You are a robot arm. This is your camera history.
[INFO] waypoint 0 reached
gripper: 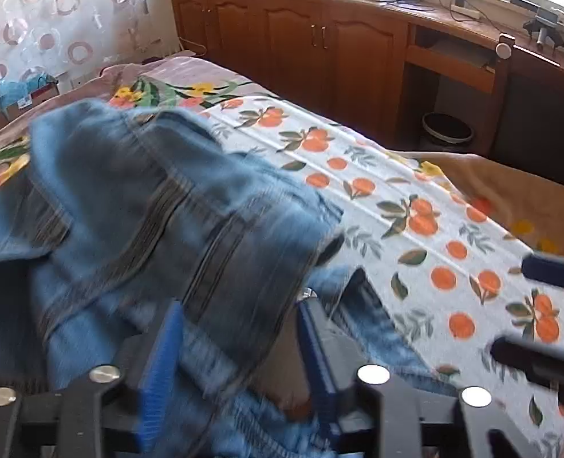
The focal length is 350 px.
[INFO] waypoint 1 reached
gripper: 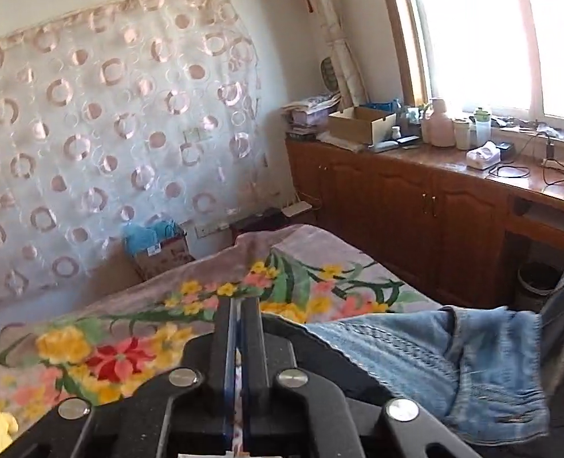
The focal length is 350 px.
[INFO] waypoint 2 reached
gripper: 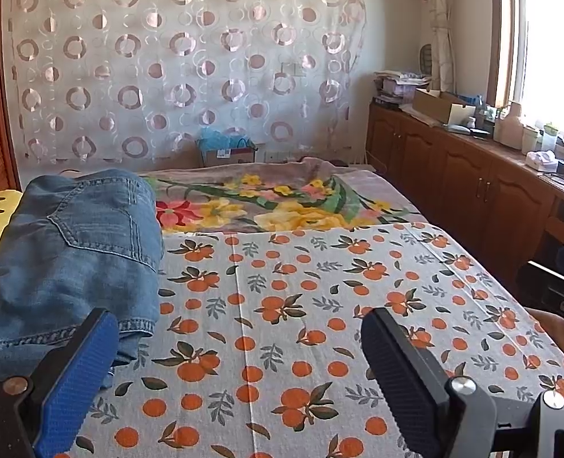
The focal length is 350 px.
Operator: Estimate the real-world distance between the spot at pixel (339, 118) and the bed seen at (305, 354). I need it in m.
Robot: Approximately 2.082 m.
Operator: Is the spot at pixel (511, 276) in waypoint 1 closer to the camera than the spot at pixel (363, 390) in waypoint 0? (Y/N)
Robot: N.
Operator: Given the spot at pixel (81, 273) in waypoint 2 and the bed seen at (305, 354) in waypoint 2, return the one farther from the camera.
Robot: The bed seen at (305, 354) in waypoint 2.
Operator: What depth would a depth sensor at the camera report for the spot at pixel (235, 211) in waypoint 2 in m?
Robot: Approximately 1.171 m.
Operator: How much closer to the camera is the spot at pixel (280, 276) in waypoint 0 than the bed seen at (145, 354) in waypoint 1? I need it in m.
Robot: 0.813 m.
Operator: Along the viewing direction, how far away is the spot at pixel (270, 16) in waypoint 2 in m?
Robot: Approximately 1.826 m.
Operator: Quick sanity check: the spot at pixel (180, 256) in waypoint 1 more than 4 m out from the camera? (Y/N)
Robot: N.
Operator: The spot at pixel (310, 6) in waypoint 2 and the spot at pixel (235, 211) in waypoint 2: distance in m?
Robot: Approximately 1.494 m.
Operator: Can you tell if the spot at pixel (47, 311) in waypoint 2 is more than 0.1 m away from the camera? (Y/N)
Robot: Y.
